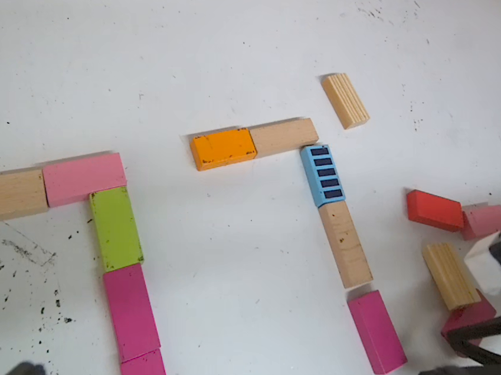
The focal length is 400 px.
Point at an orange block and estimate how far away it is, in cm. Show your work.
Position in the image: (220, 148)
Edges: (193, 155), (252, 141)
Span in the image = sqrt((252 - 193)**2 + (155 - 141)**2) = 61 px
Actual span ~ 5.9 cm
Depth = focal length * actual span / span in the image = 400 * 5.9 / 61 = 38.7 cm
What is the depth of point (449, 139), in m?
0.492
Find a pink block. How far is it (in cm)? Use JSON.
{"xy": [142, 372], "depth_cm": 27.6}
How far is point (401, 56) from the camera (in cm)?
53.0
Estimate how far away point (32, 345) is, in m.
0.272
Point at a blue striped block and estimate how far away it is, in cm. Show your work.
Position in the image: (327, 190)
Edges: (313, 145), (330, 202)
Span in the image = sqrt((330 - 313)**2 + (202 - 145)**2) = 59 px
Actual span ~ 5.7 cm
Depth = focal length * actual span / span in the image = 400 * 5.7 / 59 = 38.6 cm
